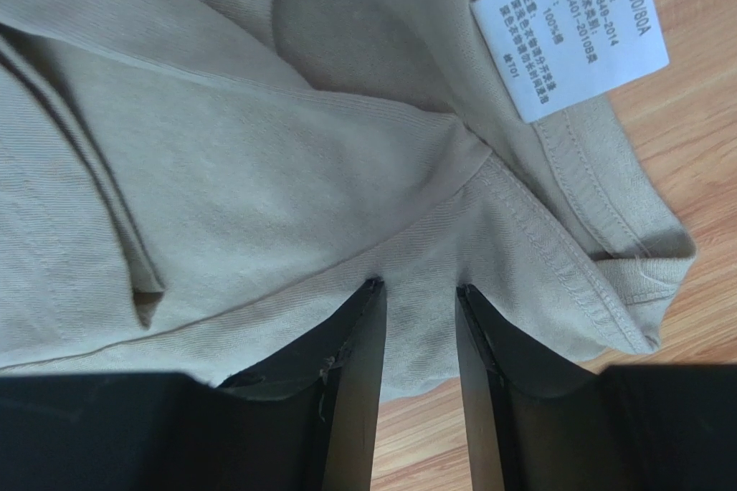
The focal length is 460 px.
Operator: With the small white label as the reference, is the cloth at (251,144) down or up on screen? Answer in JSON.
Robot: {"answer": "down"}
Operator: Compared to the cloth at (251,144), is the small white label more to the left or to the right in this photo? Answer in JSON.
Robot: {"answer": "right"}
